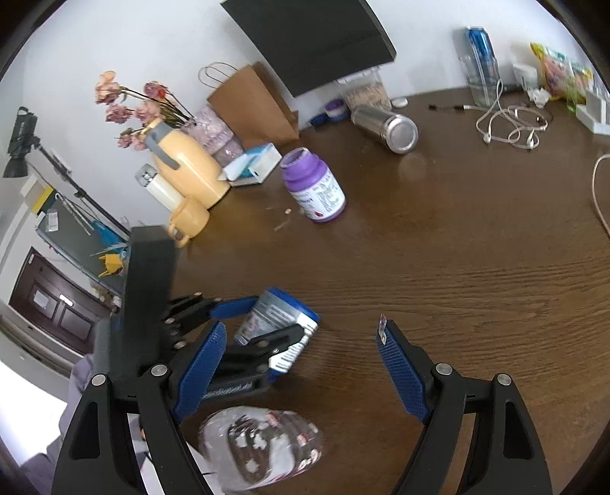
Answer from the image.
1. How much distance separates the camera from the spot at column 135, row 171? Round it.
98 cm
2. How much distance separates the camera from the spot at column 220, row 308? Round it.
20 cm
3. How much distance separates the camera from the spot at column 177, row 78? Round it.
51 cm
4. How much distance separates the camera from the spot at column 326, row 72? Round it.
37 cm
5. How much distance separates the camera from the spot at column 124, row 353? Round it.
8 cm
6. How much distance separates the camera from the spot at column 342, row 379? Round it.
19 cm
